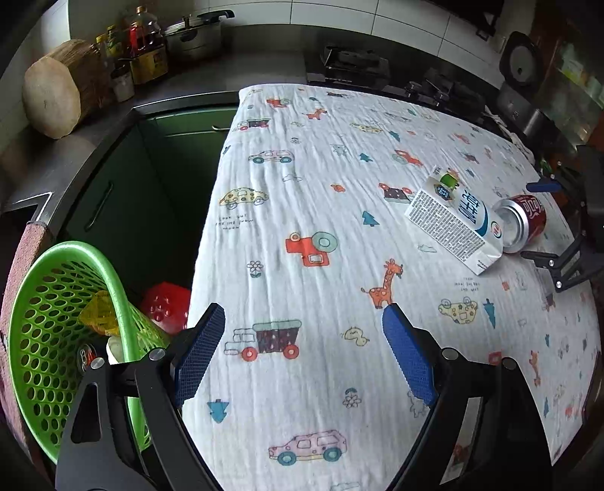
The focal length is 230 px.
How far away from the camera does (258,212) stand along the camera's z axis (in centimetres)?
21.4

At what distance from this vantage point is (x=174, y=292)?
0.39 meters

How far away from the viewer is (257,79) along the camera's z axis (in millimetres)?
454

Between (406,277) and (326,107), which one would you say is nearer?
(406,277)

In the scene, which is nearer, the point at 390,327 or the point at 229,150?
the point at 390,327

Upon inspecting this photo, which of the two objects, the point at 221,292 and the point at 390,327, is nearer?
the point at 390,327

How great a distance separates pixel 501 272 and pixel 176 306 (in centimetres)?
51.1

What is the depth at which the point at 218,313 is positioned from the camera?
0.10 meters

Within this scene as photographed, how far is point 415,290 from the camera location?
0.606 ft

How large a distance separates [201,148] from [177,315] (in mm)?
412

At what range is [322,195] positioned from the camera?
0.23 m

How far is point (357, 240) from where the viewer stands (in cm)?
20.7

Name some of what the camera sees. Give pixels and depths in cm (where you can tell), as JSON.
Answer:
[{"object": "cloth-covered bench", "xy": [309, 180], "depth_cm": 24.3}, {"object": "green basket", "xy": [48, 301]}]

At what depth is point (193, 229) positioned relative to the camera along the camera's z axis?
2.630 feet

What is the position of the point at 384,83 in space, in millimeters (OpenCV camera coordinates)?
(243, -491, 558)

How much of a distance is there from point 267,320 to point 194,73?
718 millimetres

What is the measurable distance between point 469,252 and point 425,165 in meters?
0.15

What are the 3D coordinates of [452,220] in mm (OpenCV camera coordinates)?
(136, -22, 183)
